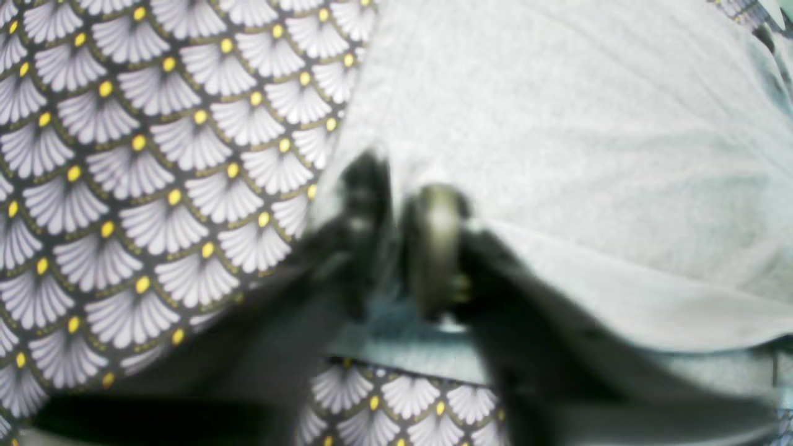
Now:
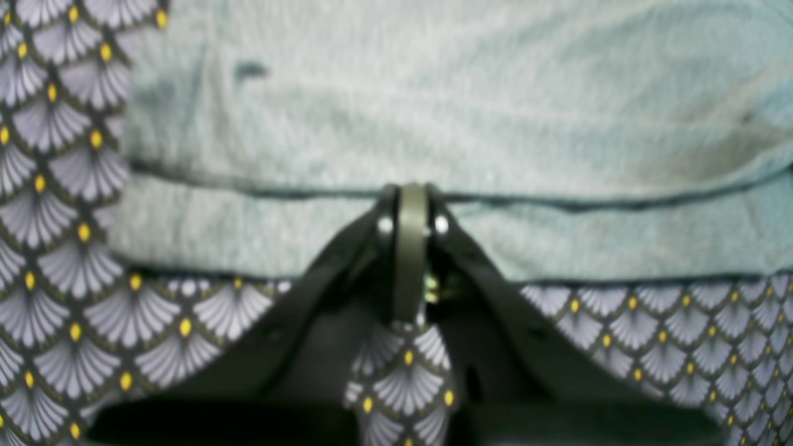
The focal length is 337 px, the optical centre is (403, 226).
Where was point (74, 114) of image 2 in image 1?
[252, 193]
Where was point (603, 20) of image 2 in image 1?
[651, 182]
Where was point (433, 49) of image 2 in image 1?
[528, 187]
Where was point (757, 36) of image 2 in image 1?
[758, 212]
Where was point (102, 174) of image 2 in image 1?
[265, 248]
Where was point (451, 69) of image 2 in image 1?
[538, 204]
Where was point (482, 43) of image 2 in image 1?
[563, 187]
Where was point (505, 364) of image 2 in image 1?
on the gripper
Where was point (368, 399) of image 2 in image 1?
out of view
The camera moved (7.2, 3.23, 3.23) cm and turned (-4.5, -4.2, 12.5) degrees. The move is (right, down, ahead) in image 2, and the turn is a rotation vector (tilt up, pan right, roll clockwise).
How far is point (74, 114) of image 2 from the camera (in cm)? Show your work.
In image 1: (252, 193)
Lens distortion: small
Corrected for the turn = (252, 193) rotated by (4.5, 4.2, -12.5) degrees = (273, 198)
Disparity in x = 273 - 74 = 199 px
Pixels from centre = 273 - 403 = -130 px
Depth = (focal length · move right - pixels from centre · move ahead) / disparity = (337 · 7.2 - (-130) · 3.23) / 199 = (2426.4 - (-419.9)) / 199 = 2846.3 / 199 = 14.3 cm
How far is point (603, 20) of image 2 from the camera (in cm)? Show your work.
In image 1: (651, 182)
Lens distortion: small
Corrected for the turn = (651, 182) rotated by (4.5, 4.2, -12.5) degrees = (677, 91)
Disparity in x = 677 - 603 = 74 px
Pixels from centre = 677 - 403 = 274 px
Depth = (focal length · move right - pixels from centre · move ahead) / disparity = (337 · 7.2 - 274 · 3.23) / 74 = (2426.4 - 885.02) / 74 = 1541.38 / 74 = 20.8 cm
